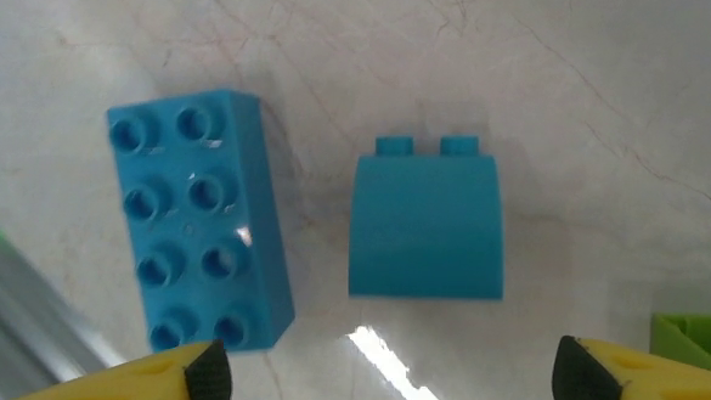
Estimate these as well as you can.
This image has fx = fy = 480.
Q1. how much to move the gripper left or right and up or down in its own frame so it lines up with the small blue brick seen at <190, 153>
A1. It's 5 centimeters left and 3 centimeters up in the gripper's frame.

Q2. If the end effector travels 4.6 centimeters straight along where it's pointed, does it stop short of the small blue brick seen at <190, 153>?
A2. No.

